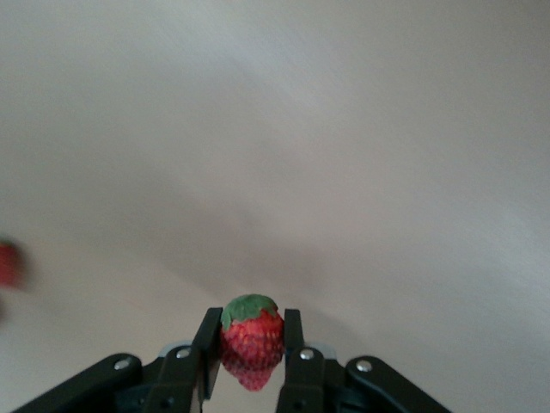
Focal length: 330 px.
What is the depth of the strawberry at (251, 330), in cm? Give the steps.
True size ≈ 3.9 cm
Endpoints: (250, 294), (253, 390)
Size in the image = √((253 − 250)² + (390 − 294)²) = 96 px
Depth = focal length × true size ÷ size in the image = 330 × 3.9 ÷ 96 = 13.4 cm
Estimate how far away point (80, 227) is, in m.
0.217
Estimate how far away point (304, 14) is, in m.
0.177
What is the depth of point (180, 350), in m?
0.119
